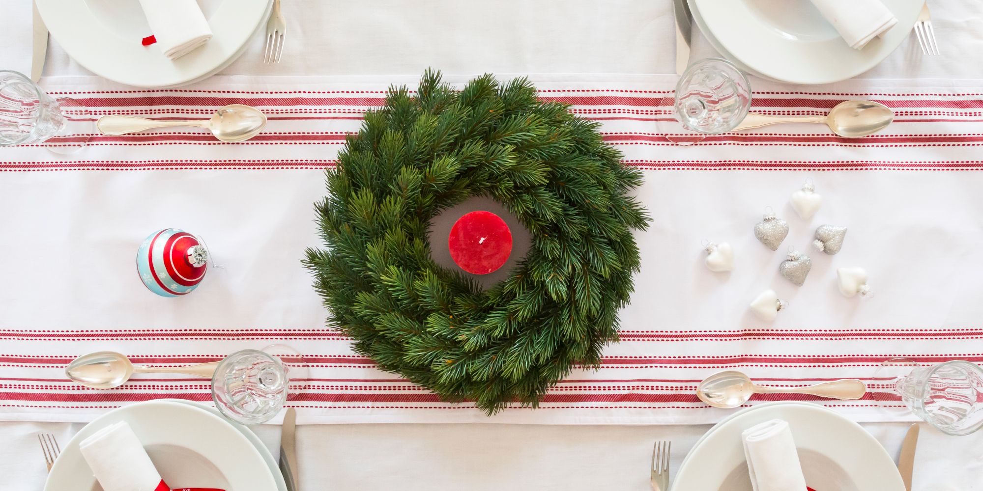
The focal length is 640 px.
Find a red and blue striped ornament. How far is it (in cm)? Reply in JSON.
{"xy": [171, 262], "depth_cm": 71.3}
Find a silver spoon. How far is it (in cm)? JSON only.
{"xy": [217, 123], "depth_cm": 75.7}
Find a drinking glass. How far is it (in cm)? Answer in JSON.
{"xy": [711, 96], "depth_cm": 72.8}
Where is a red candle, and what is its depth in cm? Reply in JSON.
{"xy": [479, 242], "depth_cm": 66.2}
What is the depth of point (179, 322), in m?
0.773
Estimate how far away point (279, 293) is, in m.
0.771
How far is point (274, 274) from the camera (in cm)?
77.0
